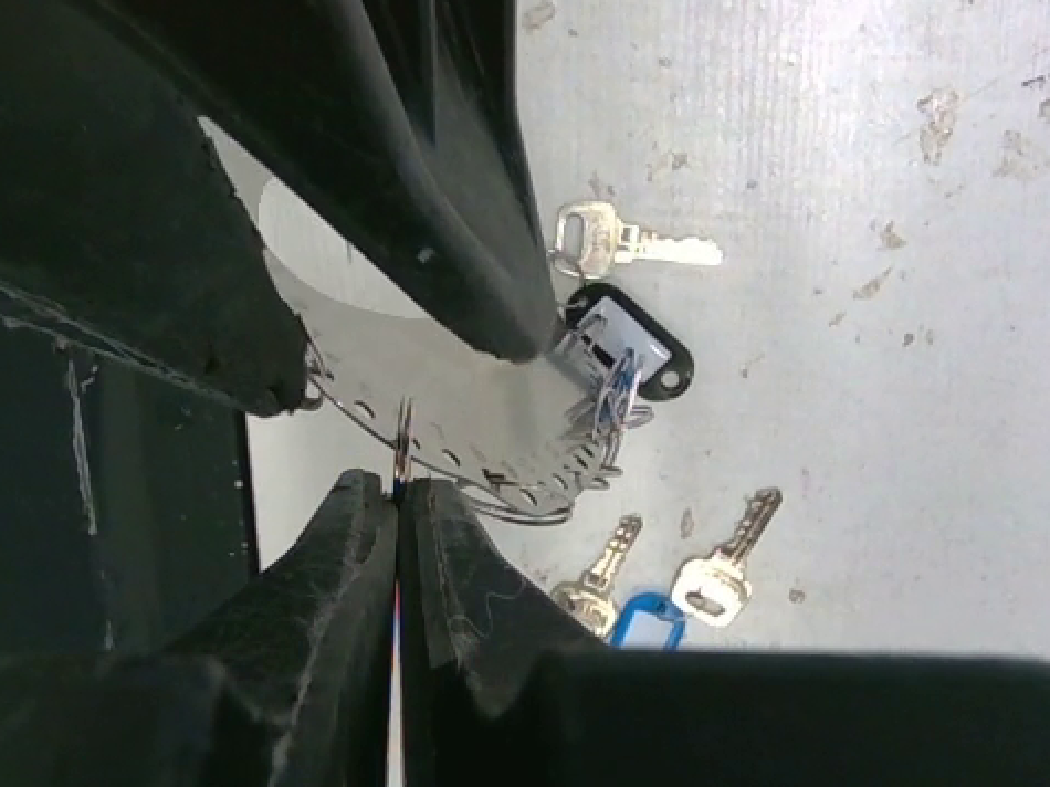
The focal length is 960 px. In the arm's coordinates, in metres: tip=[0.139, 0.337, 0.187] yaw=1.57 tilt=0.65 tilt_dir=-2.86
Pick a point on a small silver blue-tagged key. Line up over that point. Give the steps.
Small silver blue-tagged key: pixel (653, 609)
Going straight down, the gripper lands at: (516, 294)
Gap right in the picture: about 0.052 m
Gap up in the picture: about -0.110 m
Picture right, in the arm's axes = (cos(yaw), sin(yaw)) = (cos(1.57), sin(1.57)) = (0.001, 1.000)
Picture up, in the arm's axes = (-sin(yaw), cos(yaw)) = (-1.000, 0.001)
Move = gap right * picture right + gap up * picture up = 0.052 * (0.001, 1.000) + (-0.110) * (-1.000, 0.001) = (0.110, 0.052) m
Target = tip + move = (0.139, 0.337) + (0.110, 0.052) = (0.249, 0.389) m
Distance to move = sqrt(0.110^2 + 0.052^2) = 0.122 m
Lined up already (within 0.02 m)? 0.122 >= 0.02, so no
